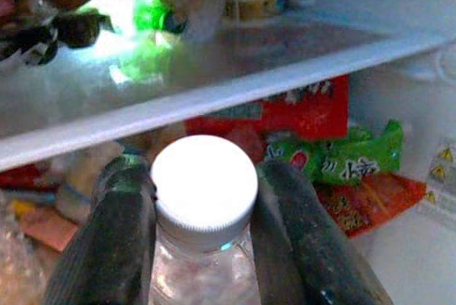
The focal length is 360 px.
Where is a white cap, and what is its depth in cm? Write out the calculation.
Location: (204, 177)
Edges: (197, 135), (215, 249)
Apparent size = √((215 - 197)² + (249 - 135)²) = 115 px
Actual size ≈ 3.0 cm
Depth = focal length · actual size / apparent size = 360 · 3.0 / 115 = 9.4 cm
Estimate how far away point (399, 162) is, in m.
0.381
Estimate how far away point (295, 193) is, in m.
0.078
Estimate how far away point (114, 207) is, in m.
0.073
